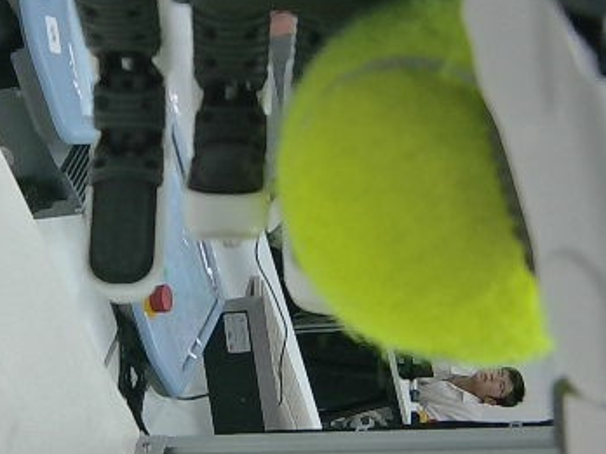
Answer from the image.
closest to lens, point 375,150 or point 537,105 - point 537,105
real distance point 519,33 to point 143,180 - 12.2 cm
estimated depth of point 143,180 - 18.7 cm
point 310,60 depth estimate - 12.0 cm
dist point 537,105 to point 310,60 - 4.6 cm
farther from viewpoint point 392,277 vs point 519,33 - point 392,277
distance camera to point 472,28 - 8.5 cm
